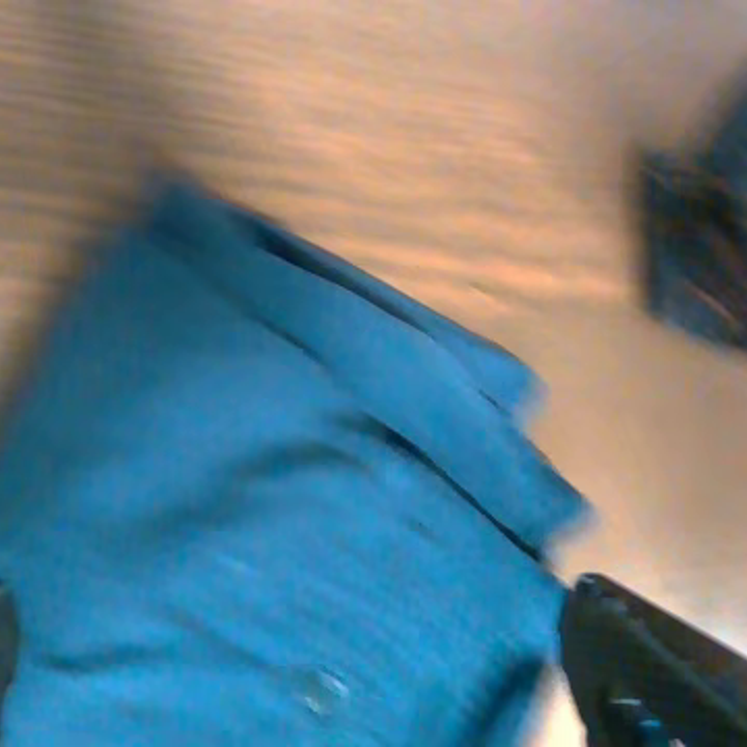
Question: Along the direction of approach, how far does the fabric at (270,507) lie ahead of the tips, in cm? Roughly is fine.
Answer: 16

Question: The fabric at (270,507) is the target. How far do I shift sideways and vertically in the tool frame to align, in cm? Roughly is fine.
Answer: 1 to the left, 11 down

